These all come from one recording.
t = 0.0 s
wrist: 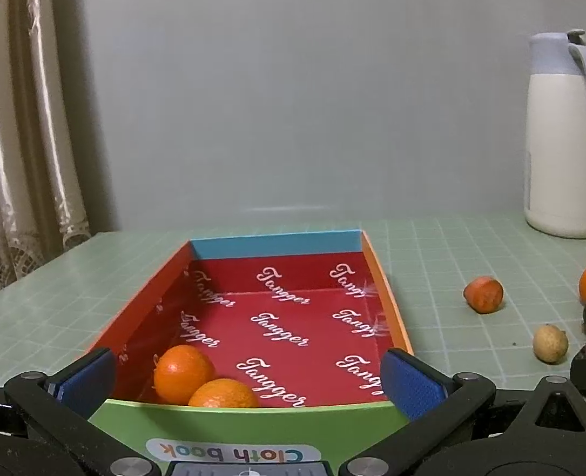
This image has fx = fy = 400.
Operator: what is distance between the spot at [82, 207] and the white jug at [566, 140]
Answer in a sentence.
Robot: Between the spot at [82, 207] and the white jug at [566, 140], the distance is 0.810 metres.
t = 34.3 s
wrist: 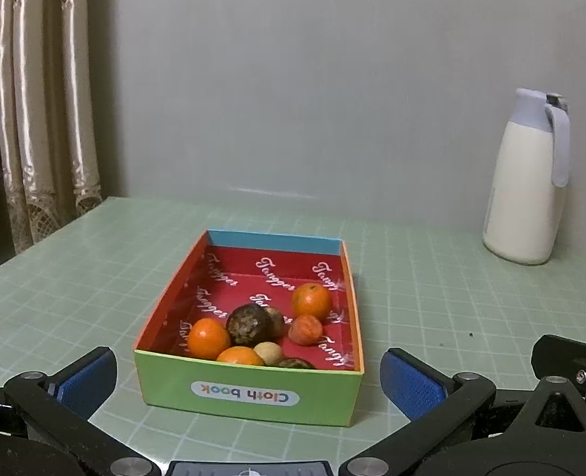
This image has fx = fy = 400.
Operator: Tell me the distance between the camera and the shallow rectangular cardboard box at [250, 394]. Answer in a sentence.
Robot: As far as I can tell, the shallow rectangular cardboard box at [250, 394] is 0.274 metres from the camera.
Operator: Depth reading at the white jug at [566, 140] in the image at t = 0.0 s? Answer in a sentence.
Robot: The white jug at [566, 140] in the image at t = 0.0 s has a depth from the camera of 0.415 metres.
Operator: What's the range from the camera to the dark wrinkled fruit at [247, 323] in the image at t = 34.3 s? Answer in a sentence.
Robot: The range from the camera to the dark wrinkled fruit at [247, 323] in the image at t = 34.3 s is 0.353 metres.
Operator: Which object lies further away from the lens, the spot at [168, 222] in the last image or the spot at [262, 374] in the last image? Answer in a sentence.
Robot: Comparing the spot at [262, 374] in the last image and the spot at [168, 222] in the last image, the more distant object is the spot at [168, 222] in the last image.
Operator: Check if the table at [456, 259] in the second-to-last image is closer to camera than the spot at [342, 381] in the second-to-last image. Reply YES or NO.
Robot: NO
